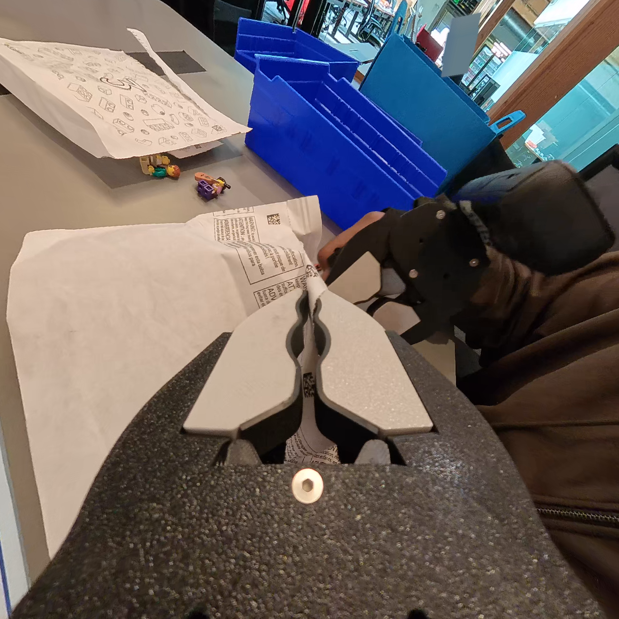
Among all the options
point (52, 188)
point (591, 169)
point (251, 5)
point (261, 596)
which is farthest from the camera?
point (251, 5)

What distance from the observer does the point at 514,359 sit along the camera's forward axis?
1.113 feet

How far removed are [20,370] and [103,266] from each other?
75mm

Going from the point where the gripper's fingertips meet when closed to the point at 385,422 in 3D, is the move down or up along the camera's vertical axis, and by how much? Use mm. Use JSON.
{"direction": "down", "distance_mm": 38}

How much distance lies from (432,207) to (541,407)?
10.17 inches

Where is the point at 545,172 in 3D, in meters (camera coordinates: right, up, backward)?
(0.086, 0.050, -0.094)

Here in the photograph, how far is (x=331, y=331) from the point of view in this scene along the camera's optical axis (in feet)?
0.31

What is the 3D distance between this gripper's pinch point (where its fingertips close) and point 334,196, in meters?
0.27

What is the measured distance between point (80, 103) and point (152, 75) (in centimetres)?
14.8

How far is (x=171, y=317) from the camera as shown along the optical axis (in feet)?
0.54

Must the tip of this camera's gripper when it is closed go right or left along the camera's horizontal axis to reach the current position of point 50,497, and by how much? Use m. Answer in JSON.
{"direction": "left", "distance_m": 0.135}

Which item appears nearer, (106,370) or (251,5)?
(106,370)

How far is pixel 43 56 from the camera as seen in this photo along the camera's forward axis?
0.870ft

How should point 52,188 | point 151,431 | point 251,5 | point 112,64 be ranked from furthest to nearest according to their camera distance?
1. point 251,5
2. point 112,64
3. point 52,188
4. point 151,431

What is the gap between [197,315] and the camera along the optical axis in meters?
0.16

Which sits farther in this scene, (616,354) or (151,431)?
(616,354)

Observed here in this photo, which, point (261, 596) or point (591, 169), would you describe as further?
point (591, 169)

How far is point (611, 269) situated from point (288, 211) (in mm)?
369

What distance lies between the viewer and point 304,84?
419mm

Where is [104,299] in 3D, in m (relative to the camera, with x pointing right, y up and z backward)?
(-0.133, 0.006, -0.169)

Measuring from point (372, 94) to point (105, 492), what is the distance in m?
0.97

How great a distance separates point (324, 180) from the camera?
35.7 centimetres

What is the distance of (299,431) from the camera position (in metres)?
0.14

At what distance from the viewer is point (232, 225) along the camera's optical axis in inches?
7.92

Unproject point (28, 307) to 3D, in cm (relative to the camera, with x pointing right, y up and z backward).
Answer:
(-17.3, 0.1, -16.0)

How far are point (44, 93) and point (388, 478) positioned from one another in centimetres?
36.3

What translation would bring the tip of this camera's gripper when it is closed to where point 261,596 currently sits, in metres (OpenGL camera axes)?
(-0.006, -0.051, 0.106)
